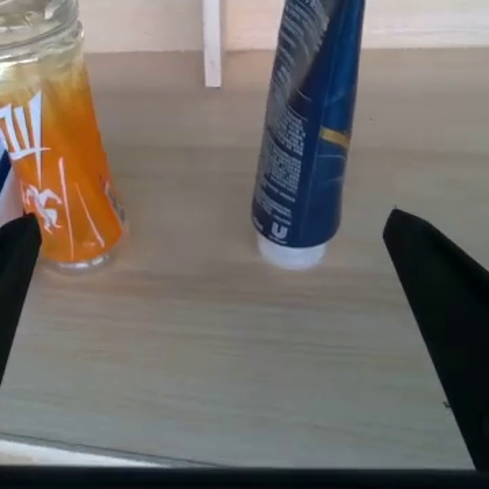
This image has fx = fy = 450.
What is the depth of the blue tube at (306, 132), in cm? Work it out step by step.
Actual size: about 4.5 cm
Opposite edges: (264, 127), (351, 138)
Apparent size = sqrt((351 - 264)^2 + (138 - 127)^2) = 88 px
Distance from the camera = focal length * actual size / apparent size = 450 * 4.5 / 88 = 23.0 cm
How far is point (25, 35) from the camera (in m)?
0.206
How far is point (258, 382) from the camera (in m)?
0.245
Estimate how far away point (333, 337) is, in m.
0.258
